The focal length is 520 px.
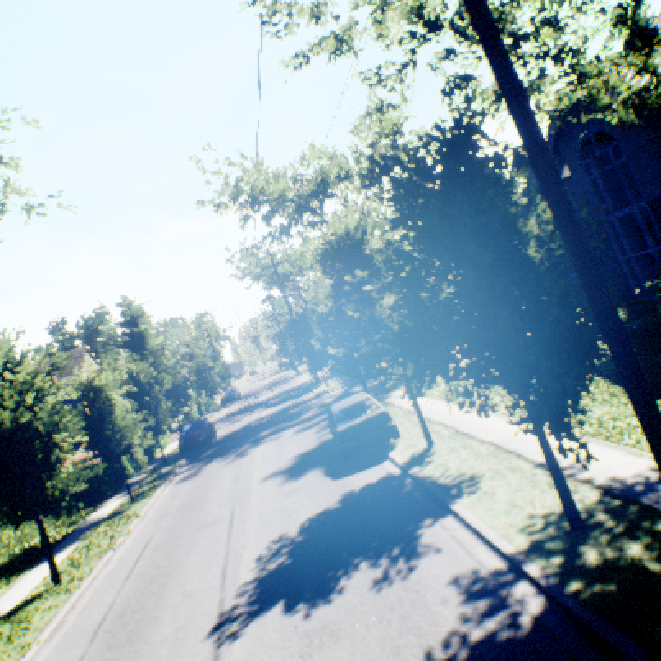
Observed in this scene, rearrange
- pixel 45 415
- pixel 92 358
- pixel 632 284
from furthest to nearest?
pixel 92 358 > pixel 632 284 > pixel 45 415

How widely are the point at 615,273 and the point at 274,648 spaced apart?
68.3 feet

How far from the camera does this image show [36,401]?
14.2m

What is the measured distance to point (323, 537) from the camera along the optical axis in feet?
37.7

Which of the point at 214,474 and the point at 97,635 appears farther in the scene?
the point at 214,474

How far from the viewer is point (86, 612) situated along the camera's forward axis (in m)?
11.8

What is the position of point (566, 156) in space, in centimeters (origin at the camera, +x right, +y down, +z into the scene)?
(990, -744, 2284)

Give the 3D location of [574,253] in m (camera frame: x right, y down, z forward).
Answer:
(2.46, -0.80, 5.55)

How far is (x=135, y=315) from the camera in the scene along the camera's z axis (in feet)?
169

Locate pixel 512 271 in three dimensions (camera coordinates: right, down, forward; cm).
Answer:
(249, -84, 751)

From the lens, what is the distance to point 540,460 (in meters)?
11.4

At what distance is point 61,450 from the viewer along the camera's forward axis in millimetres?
13661

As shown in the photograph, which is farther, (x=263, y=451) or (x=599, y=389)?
(x=263, y=451)

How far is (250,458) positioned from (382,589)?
15599mm

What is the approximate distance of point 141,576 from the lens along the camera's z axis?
510 inches

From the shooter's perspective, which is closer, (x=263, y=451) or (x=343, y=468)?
(x=343, y=468)

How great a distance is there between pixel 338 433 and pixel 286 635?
853 centimetres

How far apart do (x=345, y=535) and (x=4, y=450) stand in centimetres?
904

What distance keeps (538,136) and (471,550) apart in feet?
21.2

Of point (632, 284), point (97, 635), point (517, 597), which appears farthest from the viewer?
point (632, 284)

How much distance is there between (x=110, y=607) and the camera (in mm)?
11625

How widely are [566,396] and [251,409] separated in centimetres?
4117

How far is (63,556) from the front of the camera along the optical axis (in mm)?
17135
